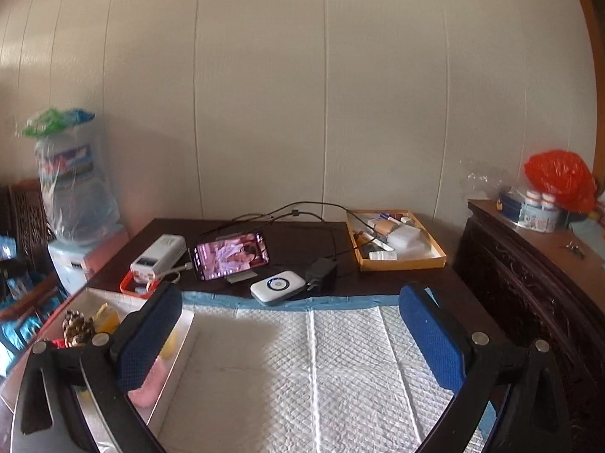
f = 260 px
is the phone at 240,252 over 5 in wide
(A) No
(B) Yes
A
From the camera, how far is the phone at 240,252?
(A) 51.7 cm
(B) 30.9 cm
A
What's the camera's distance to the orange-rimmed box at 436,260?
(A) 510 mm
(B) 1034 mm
A
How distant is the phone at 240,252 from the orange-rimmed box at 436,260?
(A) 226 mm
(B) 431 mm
B
